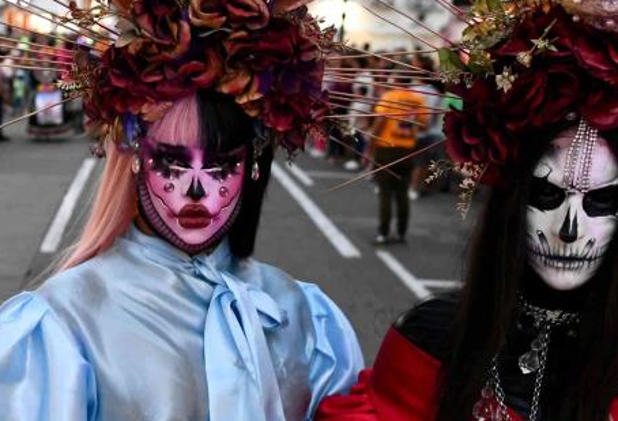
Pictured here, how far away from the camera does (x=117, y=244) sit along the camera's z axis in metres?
1.97

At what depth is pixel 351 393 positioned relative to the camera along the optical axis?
1941 millimetres

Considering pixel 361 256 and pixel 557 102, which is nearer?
pixel 557 102

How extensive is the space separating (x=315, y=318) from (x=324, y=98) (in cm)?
52

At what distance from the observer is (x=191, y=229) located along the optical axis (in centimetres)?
192

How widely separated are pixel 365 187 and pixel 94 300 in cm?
1290

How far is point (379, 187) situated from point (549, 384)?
8502 mm

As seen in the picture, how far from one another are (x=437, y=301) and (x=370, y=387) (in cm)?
22

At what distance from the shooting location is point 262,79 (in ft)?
6.32

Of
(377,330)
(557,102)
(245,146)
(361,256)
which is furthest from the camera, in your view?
(361,256)

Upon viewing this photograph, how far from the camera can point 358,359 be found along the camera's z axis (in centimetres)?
229

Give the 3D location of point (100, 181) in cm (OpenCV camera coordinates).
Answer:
(-50, -7, 213)

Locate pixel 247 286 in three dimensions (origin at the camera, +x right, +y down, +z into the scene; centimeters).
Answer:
(-14, 17, 200)

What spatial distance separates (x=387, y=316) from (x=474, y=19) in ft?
18.6

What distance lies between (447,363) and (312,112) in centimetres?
62

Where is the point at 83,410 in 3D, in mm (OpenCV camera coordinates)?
(-438, 390, 1696)

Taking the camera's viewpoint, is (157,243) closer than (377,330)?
Yes

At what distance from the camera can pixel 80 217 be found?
2384mm

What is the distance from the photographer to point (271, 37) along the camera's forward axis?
1898 millimetres

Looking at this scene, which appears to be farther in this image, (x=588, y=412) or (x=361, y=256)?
(x=361, y=256)

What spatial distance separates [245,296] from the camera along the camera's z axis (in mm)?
1945

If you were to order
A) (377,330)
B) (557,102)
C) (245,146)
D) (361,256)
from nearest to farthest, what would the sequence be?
(557,102), (245,146), (377,330), (361,256)

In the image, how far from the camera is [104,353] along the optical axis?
175cm
